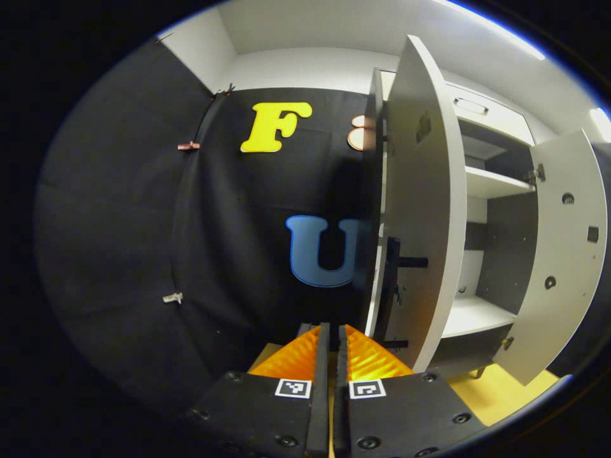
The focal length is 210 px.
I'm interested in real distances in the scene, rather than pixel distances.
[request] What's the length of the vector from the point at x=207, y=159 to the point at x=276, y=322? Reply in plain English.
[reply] I get 0.832 m.
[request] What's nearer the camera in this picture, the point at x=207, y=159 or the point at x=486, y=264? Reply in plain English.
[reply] Looks like the point at x=486, y=264.
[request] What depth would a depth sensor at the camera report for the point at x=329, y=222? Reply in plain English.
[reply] That's 0.790 m.
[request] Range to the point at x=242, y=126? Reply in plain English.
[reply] Depth: 0.754 m.
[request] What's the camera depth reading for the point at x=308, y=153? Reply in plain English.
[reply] 0.776 m.
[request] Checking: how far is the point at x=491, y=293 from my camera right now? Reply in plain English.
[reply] Close to 0.482 m.
